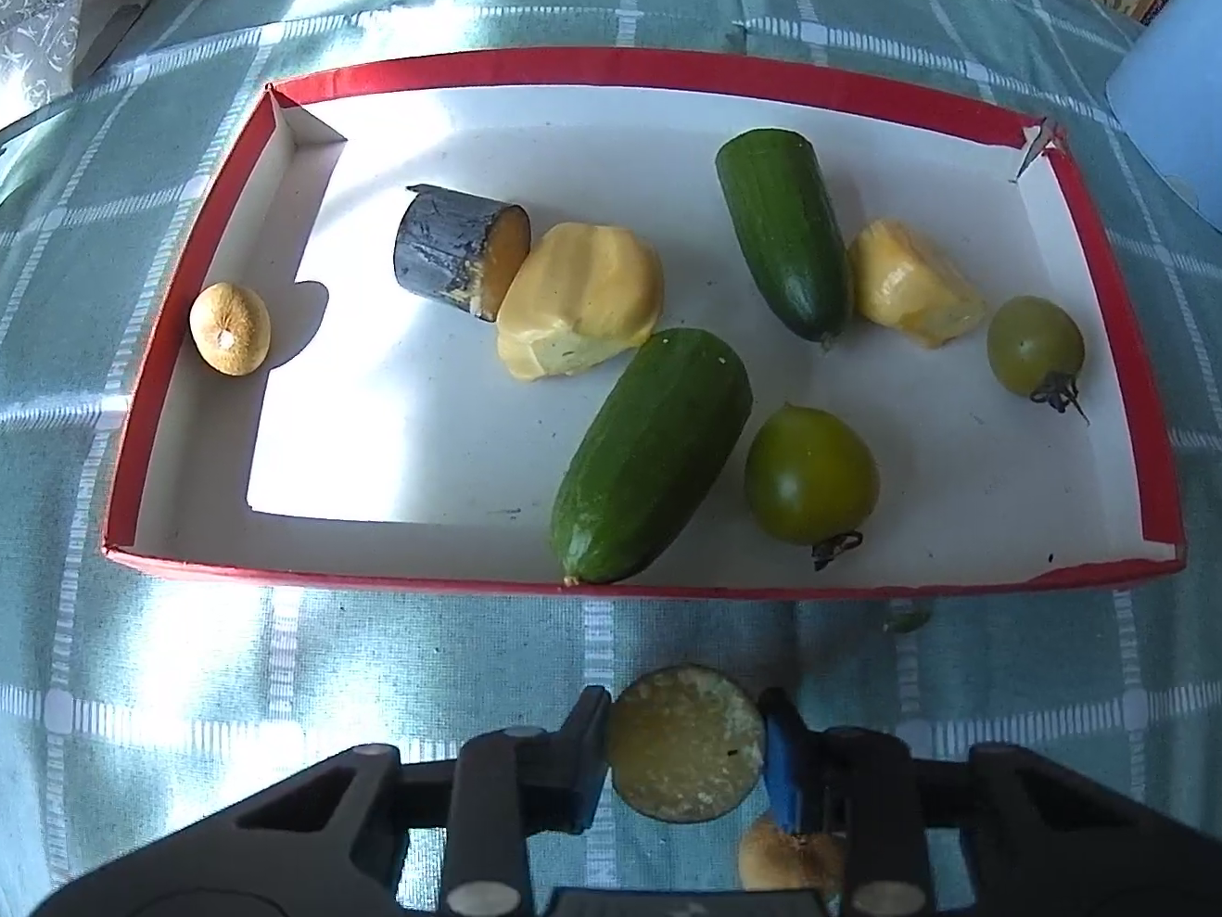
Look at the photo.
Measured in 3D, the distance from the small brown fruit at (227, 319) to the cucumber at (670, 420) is 5.4 inches.
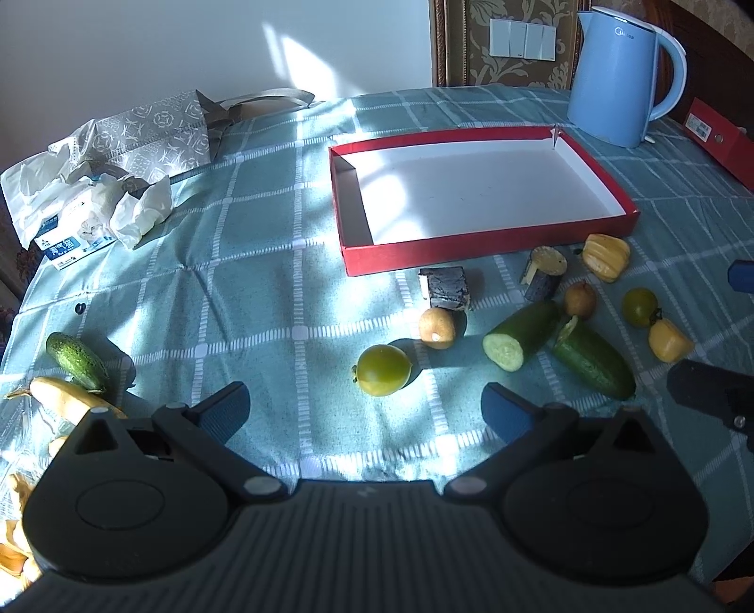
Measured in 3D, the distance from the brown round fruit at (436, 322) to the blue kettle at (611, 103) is 19.7 inches.
